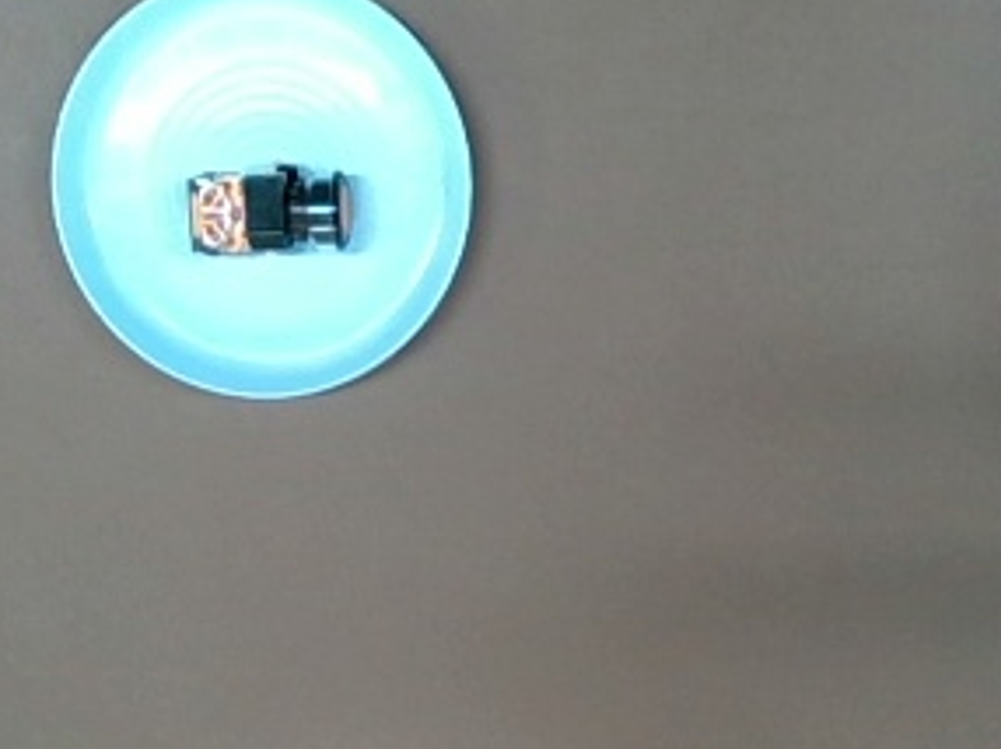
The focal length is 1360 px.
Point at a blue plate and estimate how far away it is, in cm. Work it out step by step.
Pixel: (243, 68)
Endpoints: (54, 183), (470, 183)
Span in pixels = 470 - 54 = 416 px
Actual span ≈ 18.4 cm
Distance from the camera = focal length * actual span / span in pixels = 1360 * 18.4 / 416 = 60.2 cm
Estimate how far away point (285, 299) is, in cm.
61.4
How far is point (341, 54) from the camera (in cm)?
59.0
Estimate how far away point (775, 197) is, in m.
0.60
